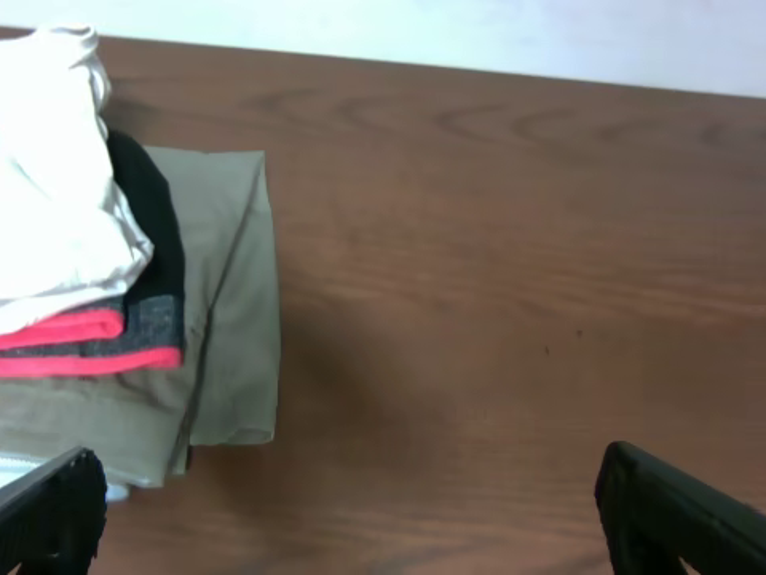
the khaki garment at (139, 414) L-R distance from jaws ... left: 12 cm
lateral correction for the fabric at (147, 344) ... left: 12 cm
lens-to-fabric at (147, 344) distance ... 32 cm
